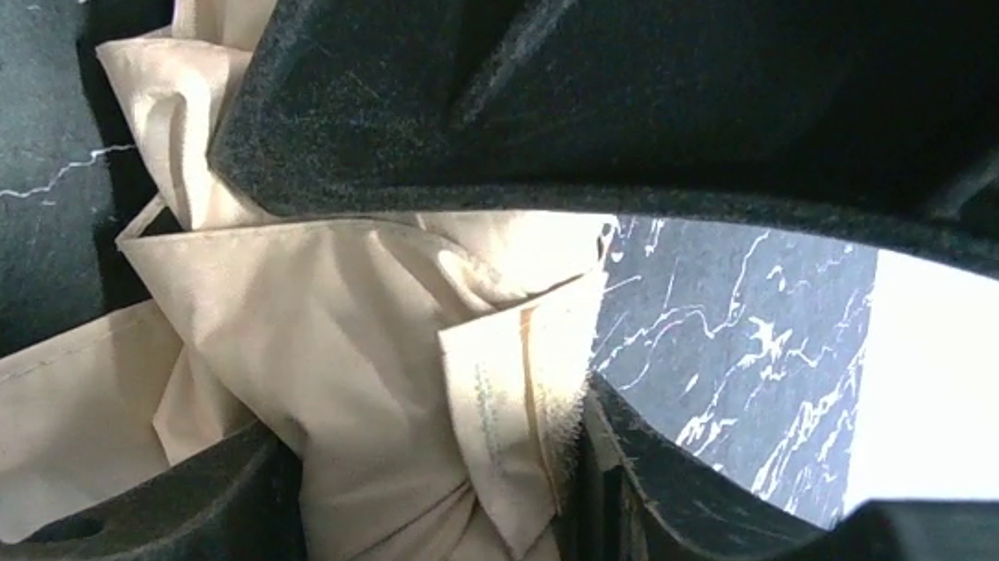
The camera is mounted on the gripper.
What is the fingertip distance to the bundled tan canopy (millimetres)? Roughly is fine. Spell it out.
forty-six millimetres
